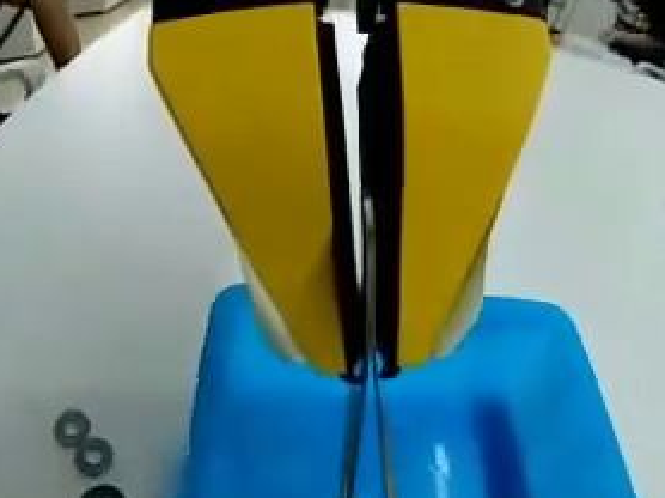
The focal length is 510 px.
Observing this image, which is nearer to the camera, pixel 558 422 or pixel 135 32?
pixel 558 422

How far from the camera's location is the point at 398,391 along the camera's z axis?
18.6 centimetres

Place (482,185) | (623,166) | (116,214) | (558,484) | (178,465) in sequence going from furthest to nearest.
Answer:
(623,166)
(116,214)
(178,465)
(558,484)
(482,185)

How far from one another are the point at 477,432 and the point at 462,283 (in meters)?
0.139

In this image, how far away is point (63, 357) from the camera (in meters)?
0.193

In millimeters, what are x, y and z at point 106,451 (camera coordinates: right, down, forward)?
(-85, 71, 162)

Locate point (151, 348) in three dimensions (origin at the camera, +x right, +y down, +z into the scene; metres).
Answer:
(-0.077, 0.040, 0.203)

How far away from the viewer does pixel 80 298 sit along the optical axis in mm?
221

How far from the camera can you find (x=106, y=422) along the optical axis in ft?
0.566

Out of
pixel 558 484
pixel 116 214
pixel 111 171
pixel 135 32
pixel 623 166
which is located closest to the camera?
pixel 558 484

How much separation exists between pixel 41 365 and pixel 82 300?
4.0cm

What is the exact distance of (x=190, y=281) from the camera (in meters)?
0.236

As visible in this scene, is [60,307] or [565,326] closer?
[565,326]

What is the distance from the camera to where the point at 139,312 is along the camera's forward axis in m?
0.218

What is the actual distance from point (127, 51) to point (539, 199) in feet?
1.493

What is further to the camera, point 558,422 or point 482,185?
point 558,422

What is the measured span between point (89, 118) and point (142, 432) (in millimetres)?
293

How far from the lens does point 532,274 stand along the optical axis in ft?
0.862

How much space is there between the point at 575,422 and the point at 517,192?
0.712ft

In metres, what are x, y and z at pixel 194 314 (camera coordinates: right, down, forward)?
(-0.062, 0.028, 0.220)

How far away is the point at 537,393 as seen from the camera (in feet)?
0.548

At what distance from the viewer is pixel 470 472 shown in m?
0.166

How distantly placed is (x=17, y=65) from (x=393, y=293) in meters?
1.165
